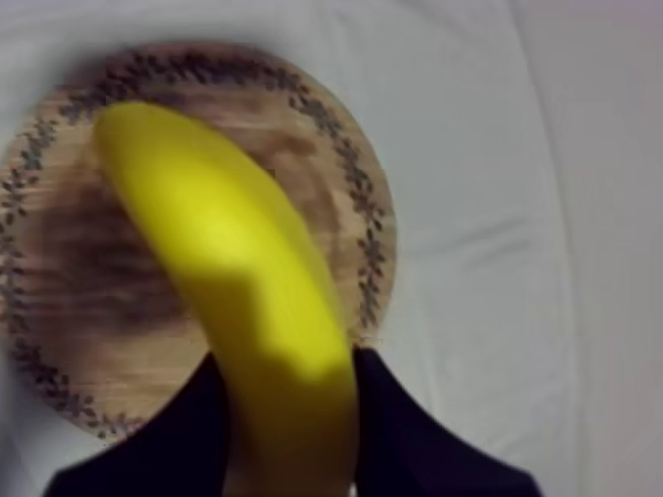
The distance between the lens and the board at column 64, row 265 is 314 millimeters.
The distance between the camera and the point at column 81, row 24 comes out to 308 millimeters.
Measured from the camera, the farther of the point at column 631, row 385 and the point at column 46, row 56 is the point at column 631, row 385.
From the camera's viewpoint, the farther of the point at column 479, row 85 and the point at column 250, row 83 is the point at column 479, row 85.
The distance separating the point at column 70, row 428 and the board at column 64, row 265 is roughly 121 millimeters.
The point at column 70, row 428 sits 322 millimeters from the camera.
